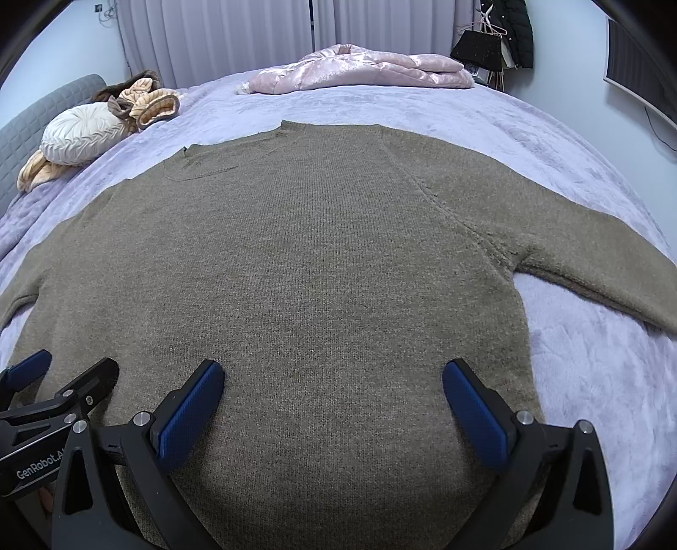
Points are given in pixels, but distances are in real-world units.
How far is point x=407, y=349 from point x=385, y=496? About 58 mm.
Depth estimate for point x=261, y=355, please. About 101 mm.
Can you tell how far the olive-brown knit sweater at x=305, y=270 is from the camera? About 127 mm.
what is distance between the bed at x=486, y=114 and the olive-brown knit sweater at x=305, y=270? About 425 mm.
